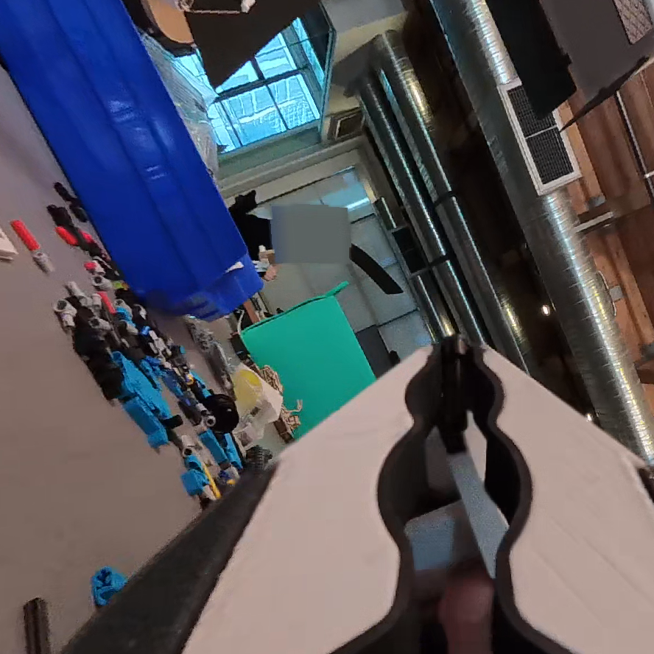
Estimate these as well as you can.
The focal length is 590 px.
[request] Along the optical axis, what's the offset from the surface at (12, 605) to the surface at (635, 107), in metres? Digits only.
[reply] 3.43
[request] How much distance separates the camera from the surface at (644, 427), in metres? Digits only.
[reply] 3.67
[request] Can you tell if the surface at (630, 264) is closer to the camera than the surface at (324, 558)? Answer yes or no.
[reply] No.
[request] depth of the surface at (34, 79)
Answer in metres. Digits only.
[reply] 0.57
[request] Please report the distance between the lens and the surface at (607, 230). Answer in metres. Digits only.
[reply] 4.23
